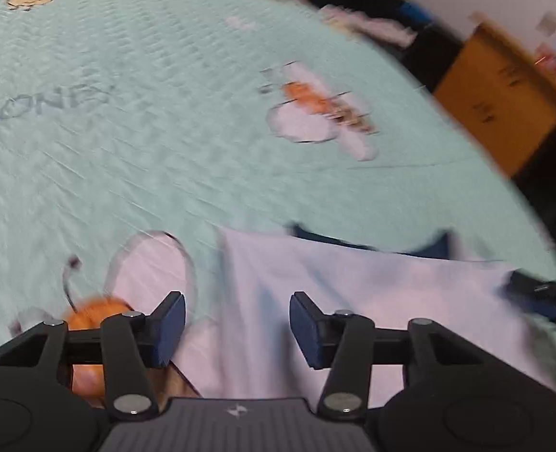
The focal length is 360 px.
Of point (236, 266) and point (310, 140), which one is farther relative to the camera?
point (310, 140)

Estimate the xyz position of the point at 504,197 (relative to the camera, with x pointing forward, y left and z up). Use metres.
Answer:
(0.413, -0.310, 0.034)

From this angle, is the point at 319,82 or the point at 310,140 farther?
the point at 319,82

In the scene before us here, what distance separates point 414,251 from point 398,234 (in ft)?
0.06

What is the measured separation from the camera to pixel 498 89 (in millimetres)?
933

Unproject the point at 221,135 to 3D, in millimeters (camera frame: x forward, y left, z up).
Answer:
(231, 37, 60)

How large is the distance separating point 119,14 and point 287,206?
0.968 feet

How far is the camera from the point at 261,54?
1.151 ft

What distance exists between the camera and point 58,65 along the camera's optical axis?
21.5 centimetres

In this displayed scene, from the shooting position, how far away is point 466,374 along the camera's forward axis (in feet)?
0.22

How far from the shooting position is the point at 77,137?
0.18 metres

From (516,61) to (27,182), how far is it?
123.4cm

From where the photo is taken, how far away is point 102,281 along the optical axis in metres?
0.13

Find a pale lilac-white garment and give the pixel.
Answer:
(377,295)

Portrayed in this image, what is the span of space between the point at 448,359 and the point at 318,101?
28.4 centimetres

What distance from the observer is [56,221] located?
5.55 inches

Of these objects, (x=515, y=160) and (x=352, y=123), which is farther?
(x=515, y=160)

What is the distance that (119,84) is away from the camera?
8.91 inches

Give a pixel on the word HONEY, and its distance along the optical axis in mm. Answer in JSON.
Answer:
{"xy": [36, 106], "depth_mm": 180}

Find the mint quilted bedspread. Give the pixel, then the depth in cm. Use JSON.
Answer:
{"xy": [51, 156], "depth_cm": 16.1}

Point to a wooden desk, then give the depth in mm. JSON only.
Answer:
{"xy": [521, 99], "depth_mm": 878}
